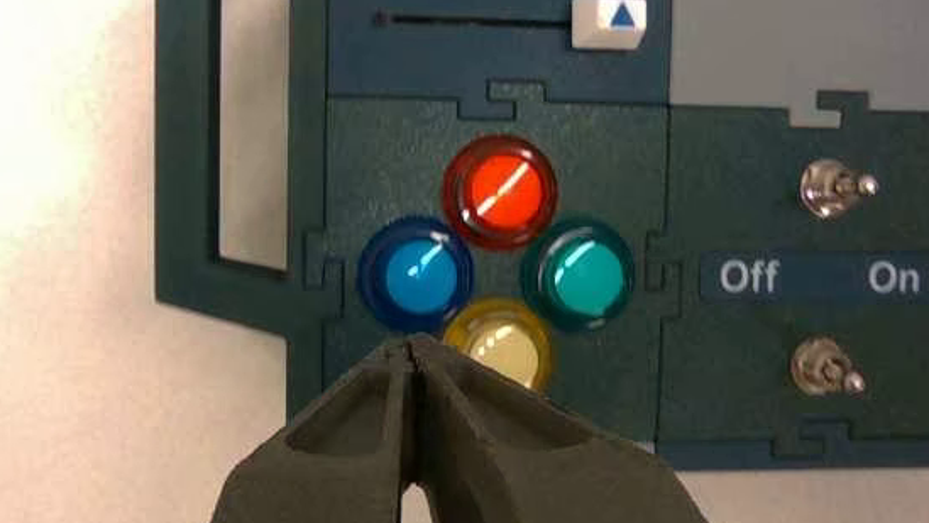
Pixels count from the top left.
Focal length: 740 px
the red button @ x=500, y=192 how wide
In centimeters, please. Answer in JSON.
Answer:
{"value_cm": 3.2}
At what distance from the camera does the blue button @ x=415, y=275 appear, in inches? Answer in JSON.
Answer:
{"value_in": 7.9}
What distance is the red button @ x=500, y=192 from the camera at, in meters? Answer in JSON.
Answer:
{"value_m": 0.200}
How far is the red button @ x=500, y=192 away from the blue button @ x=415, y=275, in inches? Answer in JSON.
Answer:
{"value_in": 1.3}
